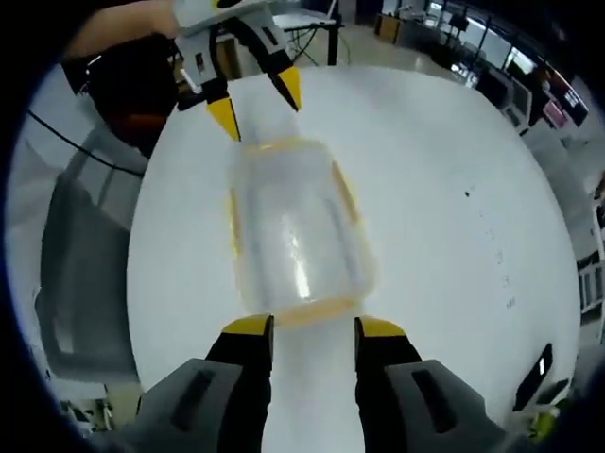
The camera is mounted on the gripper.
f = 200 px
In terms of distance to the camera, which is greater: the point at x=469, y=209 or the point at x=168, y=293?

The point at x=469, y=209

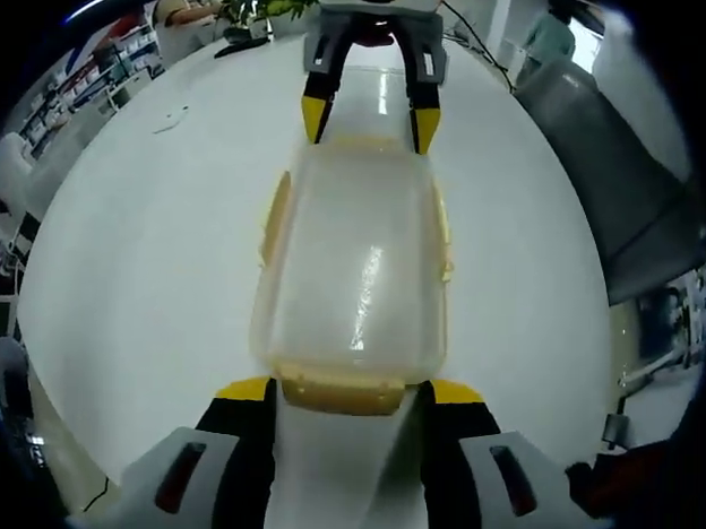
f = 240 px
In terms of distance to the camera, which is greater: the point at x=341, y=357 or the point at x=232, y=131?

The point at x=232, y=131

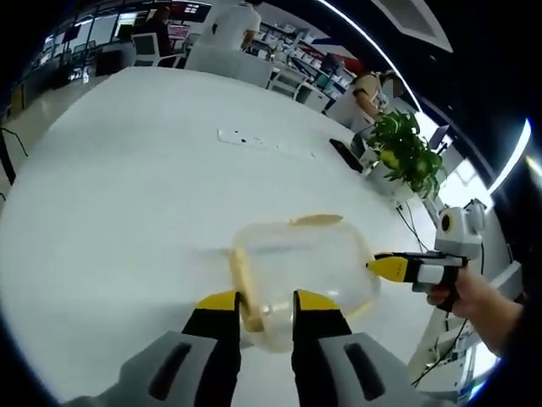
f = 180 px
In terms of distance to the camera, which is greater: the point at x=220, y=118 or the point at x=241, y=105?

The point at x=241, y=105

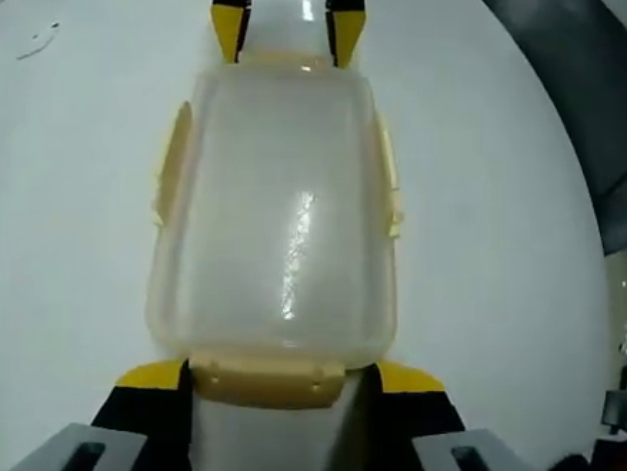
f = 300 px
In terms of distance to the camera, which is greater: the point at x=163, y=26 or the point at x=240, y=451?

The point at x=163, y=26

